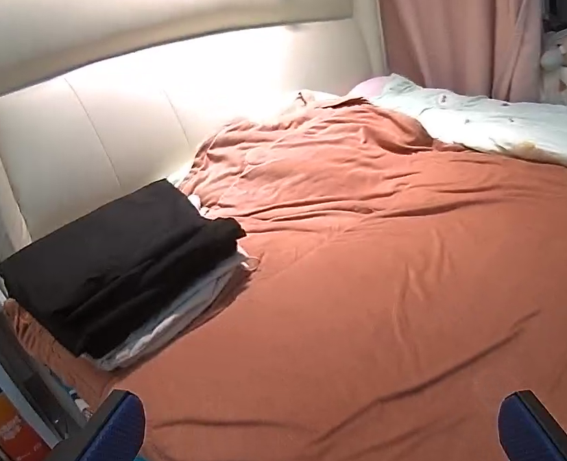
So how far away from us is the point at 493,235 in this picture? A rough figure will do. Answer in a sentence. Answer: The point at 493,235 lies at roughly 59 cm from the camera.
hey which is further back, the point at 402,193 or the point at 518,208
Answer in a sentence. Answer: Looking at the point at 402,193 and the point at 518,208, the one further back is the point at 402,193.
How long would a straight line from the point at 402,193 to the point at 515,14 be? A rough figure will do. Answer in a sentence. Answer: The distance separating the point at 402,193 and the point at 515,14 is roughly 91 cm.
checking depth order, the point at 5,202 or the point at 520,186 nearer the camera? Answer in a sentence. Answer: Comparing how far the point at 5,202 and the point at 520,186 are from the camera, the nearer is the point at 5,202.
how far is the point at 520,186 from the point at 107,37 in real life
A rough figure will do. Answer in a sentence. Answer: The actual distance between the point at 107,37 and the point at 520,186 is close to 91 cm.
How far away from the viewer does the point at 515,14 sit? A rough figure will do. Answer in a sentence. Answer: The point at 515,14 appears at a camera distance of 113 cm.
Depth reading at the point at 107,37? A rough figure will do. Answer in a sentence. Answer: The z-distance from the camera to the point at 107,37 is 82 cm.
